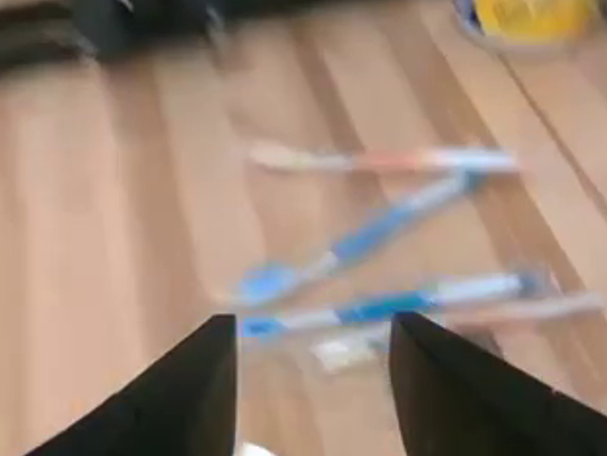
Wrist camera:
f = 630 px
Need depth of point (121,408) from the camera. Answer in cm. Round it. Reply in plain English. I'd estimate 7 cm.
For this image, is point (154,342) less than 20 cm away from the camera? Answer yes or no. no
farther from camera: point (74,84) or point (547,258)? Reply in plain English. Point (74,84) is more distant.
